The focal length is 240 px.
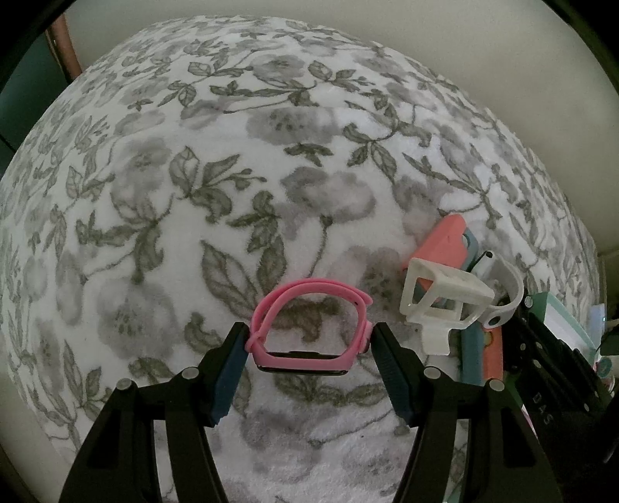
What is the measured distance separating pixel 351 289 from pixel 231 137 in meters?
0.15

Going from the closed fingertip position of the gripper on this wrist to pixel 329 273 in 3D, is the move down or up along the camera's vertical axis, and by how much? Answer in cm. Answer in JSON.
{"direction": "up", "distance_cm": 3.0}

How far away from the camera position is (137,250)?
5.37 inches

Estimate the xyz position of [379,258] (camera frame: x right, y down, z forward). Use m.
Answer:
(0.048, -0.005, 0.157)

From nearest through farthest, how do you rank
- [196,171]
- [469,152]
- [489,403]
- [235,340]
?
1. [489,403]
2. [235,340]
3. [196,171]
4. [469,152]

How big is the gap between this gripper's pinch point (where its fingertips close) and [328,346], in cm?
2.1

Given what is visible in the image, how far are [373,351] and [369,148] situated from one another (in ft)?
0.52

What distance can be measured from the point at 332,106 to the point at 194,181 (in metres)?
0.14

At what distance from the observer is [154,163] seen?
15.2cm

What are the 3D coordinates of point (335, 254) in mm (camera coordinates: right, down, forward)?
(17, -8, 153)

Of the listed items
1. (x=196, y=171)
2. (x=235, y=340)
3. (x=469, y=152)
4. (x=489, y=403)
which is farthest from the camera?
(x=469, y=152)

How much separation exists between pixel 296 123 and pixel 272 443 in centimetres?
23.7

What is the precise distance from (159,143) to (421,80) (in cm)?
33.1

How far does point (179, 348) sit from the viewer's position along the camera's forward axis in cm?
12.7

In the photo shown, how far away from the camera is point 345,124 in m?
0.18

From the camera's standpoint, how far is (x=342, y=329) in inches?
5.62

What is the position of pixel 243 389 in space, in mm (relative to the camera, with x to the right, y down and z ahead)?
(-40, 75, 127)

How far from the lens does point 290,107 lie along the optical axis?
16.6cm

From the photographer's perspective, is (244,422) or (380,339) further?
(244,422)

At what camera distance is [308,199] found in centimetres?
16.0

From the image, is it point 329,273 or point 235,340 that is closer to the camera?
point 235,340

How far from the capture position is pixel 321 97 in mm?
189

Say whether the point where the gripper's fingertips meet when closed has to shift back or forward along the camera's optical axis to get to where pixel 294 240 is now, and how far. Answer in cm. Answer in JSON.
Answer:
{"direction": "forward", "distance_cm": 2.2}

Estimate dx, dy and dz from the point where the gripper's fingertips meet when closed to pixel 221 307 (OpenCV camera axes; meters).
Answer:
(-0.053, -0.009, 0.006)

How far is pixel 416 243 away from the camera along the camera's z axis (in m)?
0.16

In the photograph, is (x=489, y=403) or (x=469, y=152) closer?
(x=489, y=403)

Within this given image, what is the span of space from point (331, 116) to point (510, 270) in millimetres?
198
